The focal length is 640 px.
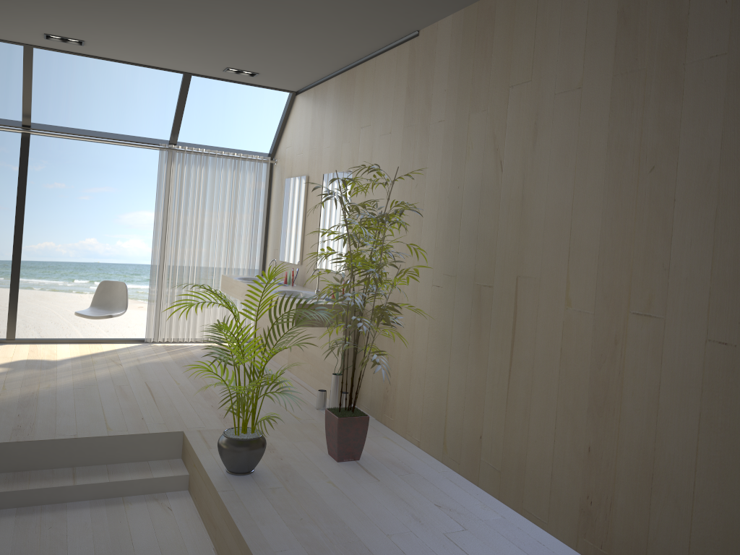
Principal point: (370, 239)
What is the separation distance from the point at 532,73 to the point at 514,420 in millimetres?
1782

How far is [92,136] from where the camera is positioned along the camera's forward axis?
6.44 meters

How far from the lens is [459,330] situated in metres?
3.74

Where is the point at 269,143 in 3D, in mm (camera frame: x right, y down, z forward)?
(-2685, -2548, 17040)

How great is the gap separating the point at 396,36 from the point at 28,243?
45.0 ft

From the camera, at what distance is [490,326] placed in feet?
11.4

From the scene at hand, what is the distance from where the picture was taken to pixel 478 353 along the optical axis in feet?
11.7

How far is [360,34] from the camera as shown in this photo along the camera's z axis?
15.1ft

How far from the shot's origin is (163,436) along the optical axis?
3.96 metres

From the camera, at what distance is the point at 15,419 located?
13.1ft

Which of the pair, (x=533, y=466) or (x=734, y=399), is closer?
(x=734, y=399)

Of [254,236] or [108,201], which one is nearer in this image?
[254,236]

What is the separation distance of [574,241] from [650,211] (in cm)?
44

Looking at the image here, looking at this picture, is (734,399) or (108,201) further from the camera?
(108,201)

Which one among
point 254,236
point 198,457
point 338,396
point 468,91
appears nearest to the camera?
point 198,457

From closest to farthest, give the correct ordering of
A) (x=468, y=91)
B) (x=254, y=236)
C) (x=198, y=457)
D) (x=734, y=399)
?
(x=734, y=399), (x=198, y=457), (x=468, y=91), (x=254, y=236)

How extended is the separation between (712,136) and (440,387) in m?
2.16

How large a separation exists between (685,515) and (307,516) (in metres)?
1.59

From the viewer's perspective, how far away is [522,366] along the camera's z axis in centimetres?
322

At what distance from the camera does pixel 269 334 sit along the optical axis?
3.56 meters

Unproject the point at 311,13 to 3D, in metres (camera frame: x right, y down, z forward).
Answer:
(-0.39, -1.49, 4.24)

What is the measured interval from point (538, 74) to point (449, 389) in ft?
6.08

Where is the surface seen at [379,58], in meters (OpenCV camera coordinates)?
(0.08, -1.40, 4.96)
